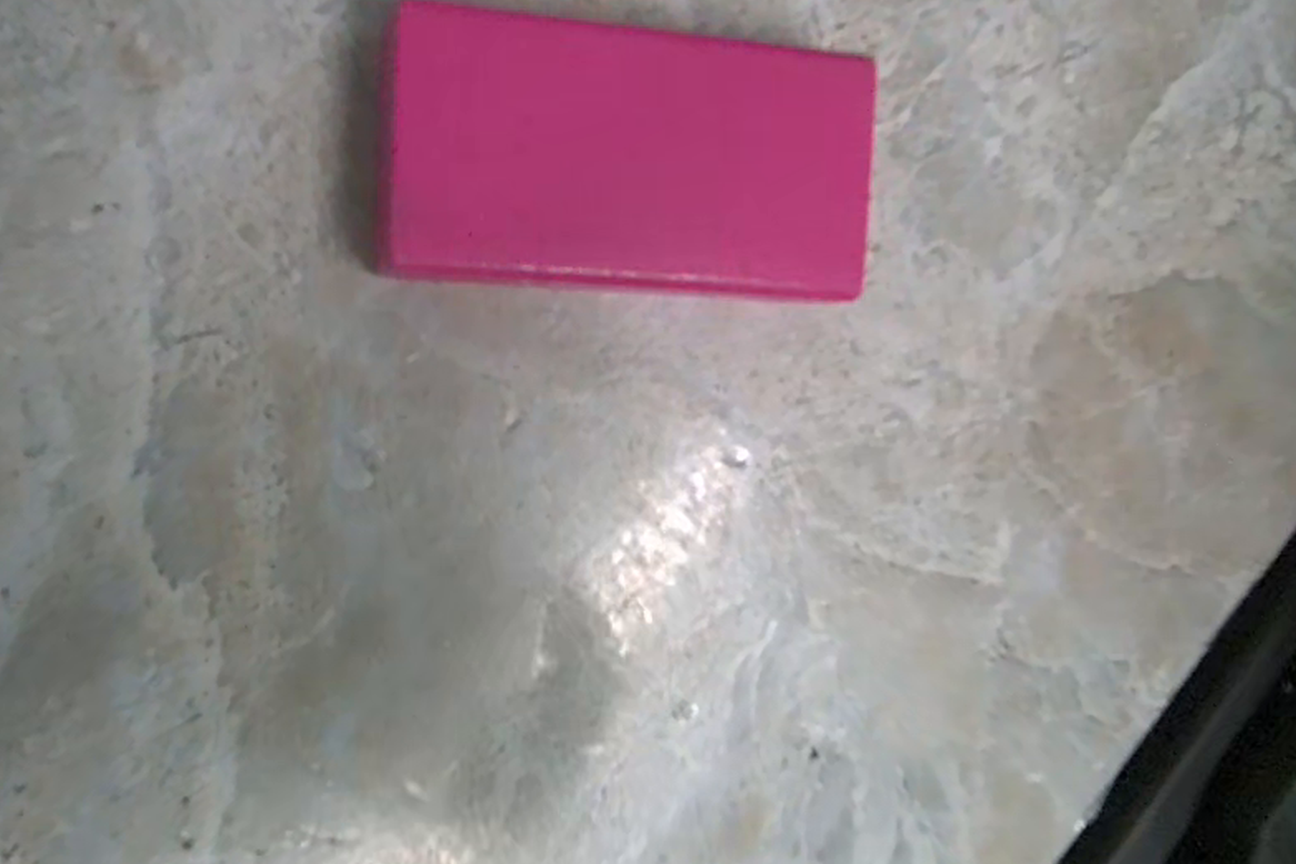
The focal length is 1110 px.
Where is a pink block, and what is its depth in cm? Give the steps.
Position in the image: (598, 153)
Endpoints: (389, 137), (869, 169)
Size in pixels = √((869 - 389)² + (169 - 137)²) = 481 px
Actual size ≈ 6.0 cm
Depth = focal length · actual size / size in pixels = 1110 · 6.0 / 481 = 13.8 cm
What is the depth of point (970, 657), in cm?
16.6
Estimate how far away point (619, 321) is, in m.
0.148
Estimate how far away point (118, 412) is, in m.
0.133
